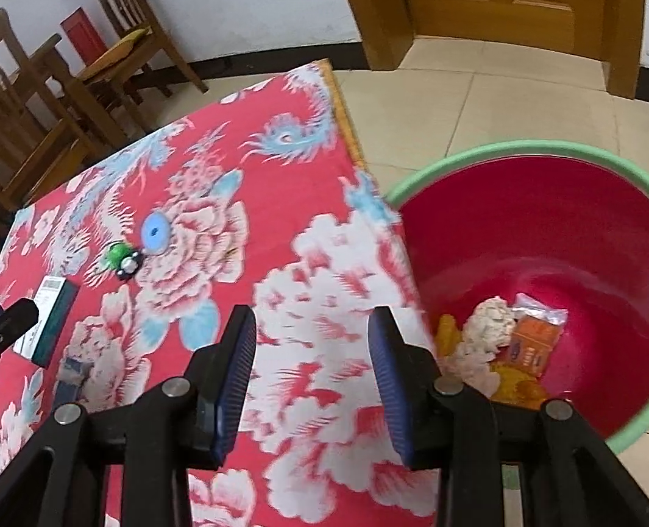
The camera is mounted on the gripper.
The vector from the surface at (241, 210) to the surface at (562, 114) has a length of 105.1 cm.
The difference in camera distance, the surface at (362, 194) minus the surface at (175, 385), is 17.0 cm.
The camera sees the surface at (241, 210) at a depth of 28.2 cm.
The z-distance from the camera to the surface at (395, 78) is 122.0 cm.
